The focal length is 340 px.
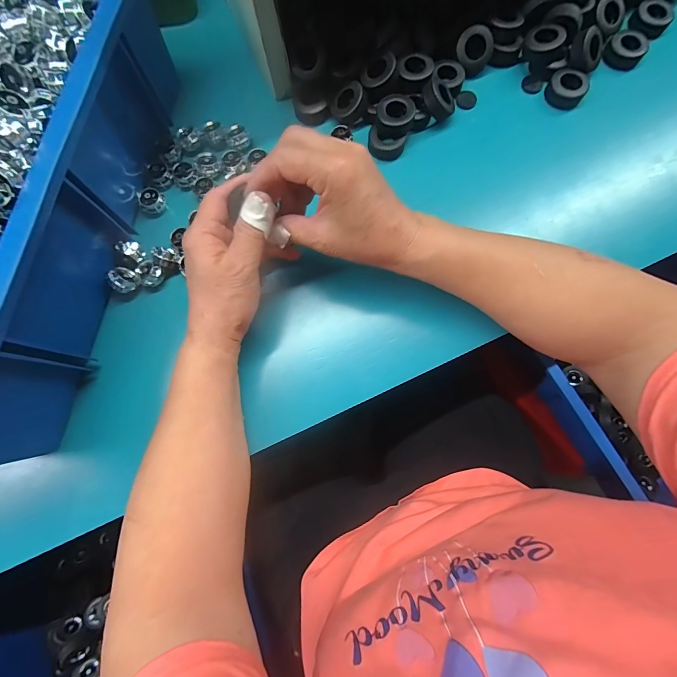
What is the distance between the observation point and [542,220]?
1.091ft

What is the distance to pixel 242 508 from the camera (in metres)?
0.26

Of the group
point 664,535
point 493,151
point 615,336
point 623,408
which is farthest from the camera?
point 493,151

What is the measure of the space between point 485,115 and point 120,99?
0.35 meters

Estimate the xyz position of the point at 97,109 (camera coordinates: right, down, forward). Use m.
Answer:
(-0.195, -0.186, 0.275)

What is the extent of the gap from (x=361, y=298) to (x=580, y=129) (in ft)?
0.99

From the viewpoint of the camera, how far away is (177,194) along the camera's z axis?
13.95 inches

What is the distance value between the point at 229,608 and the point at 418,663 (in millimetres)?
123

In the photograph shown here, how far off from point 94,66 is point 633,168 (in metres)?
0.49

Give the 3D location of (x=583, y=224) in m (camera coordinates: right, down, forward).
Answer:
(0.237, -0.110, 0.327)

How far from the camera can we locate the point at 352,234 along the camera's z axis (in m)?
0.24

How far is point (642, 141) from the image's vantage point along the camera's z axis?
355 mm

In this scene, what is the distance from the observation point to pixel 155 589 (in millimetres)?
207

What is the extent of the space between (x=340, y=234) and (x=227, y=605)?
0.26 meters

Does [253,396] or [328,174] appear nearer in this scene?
[328,174]

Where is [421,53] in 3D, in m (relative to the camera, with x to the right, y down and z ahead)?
(0.086, -0.295, 0.350)

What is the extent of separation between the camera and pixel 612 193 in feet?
1.10

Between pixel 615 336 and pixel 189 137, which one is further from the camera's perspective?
pixel 189 137

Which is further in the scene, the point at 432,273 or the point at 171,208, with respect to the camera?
the point at 171,208

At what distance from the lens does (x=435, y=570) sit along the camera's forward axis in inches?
9.64

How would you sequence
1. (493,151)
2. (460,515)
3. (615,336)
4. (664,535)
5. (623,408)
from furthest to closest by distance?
1. (493,151)
2. (460,515)
3. (623,408)
4. (615,336)
5. (664,535)

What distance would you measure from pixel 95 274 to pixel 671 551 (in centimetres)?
45.4

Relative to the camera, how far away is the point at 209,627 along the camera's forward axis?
0.21 meters
